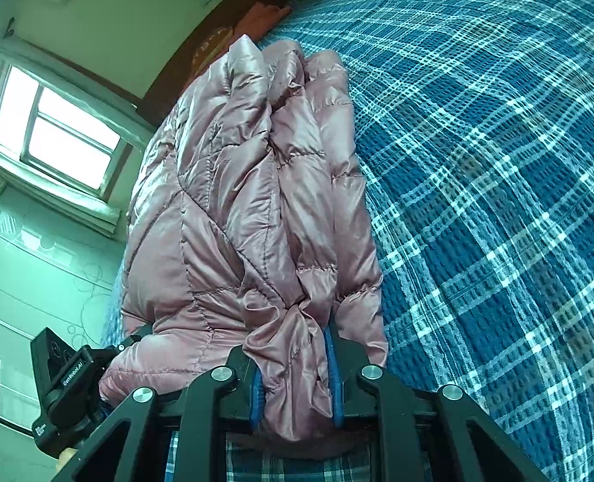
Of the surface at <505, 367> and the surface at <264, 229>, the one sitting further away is the surface at <264, 229>.
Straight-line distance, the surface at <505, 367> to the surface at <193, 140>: 199 millimeters.
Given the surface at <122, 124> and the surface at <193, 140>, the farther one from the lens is the surface at <122, 124>.
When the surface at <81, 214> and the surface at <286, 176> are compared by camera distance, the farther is the surface at <81, 214>.
